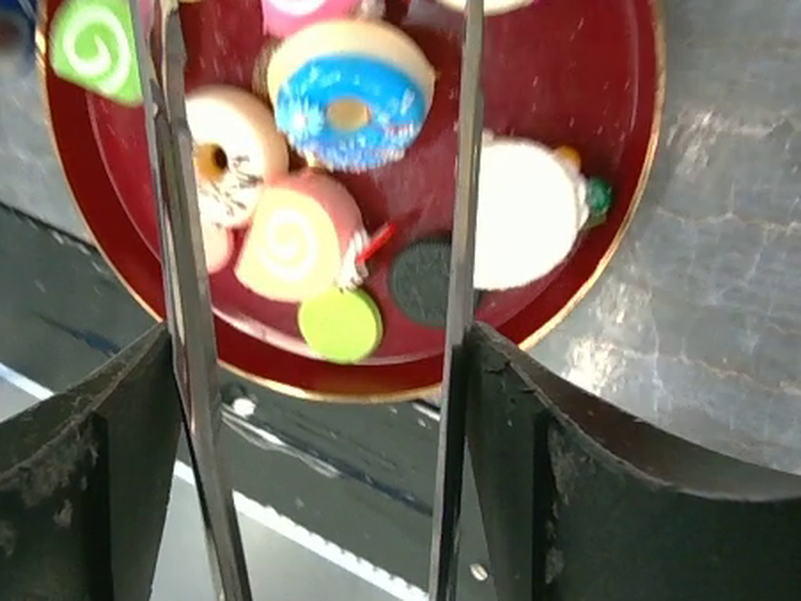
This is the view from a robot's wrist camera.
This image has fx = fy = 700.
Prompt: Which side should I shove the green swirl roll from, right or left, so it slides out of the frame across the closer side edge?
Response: right

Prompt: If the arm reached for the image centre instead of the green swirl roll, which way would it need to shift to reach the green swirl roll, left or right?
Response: left

